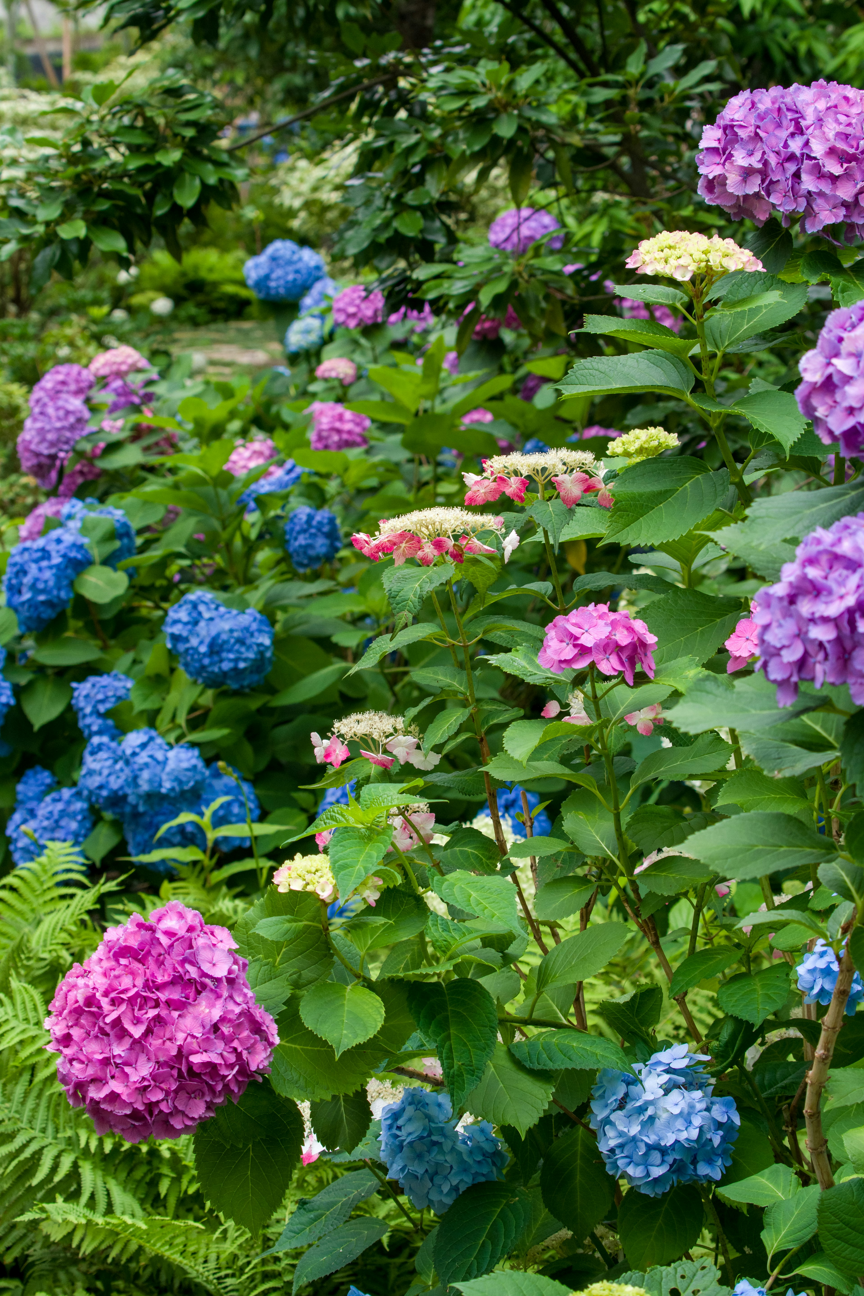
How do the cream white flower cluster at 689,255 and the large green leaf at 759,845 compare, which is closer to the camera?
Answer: The large green leaf.
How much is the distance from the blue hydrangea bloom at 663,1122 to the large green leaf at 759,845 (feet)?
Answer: That's roughly 1.1 ft.
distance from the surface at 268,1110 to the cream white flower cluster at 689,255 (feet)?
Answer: Roughly 2.9 ft in a straight line.
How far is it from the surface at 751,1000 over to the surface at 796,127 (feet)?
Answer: Around 2.7 ft.
